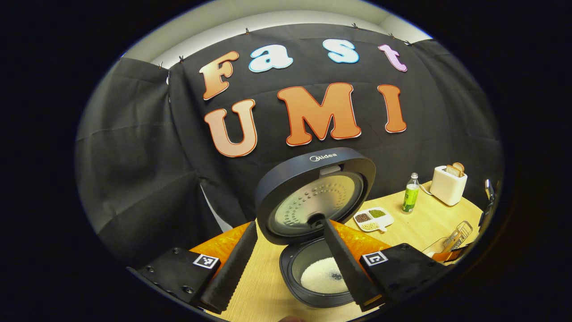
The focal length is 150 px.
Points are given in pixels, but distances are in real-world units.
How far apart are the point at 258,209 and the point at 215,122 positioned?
693 mm

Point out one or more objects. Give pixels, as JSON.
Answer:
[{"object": "rice cooker", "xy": [313, 273]}]

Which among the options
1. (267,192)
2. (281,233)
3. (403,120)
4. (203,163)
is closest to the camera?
(267,192)

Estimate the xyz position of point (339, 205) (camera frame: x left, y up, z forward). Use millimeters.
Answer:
(-113, -99, 271)

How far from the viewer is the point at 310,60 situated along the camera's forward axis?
1.682 feet

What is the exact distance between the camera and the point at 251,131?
660 mm

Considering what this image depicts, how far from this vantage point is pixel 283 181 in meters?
0.164

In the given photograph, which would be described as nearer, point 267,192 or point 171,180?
point 267,192

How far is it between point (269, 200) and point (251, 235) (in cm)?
6.2

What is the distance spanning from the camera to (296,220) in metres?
0.257

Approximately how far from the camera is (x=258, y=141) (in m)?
0.669

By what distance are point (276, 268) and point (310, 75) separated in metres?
0.889

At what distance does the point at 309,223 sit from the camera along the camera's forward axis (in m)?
0.271

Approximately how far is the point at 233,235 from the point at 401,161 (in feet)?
2.662

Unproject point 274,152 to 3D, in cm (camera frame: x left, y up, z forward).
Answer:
(5.2, 5.8, 67.2)

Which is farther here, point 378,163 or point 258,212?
point 378,163

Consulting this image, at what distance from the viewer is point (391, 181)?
23.98 inches

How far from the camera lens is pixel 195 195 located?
75.6cm
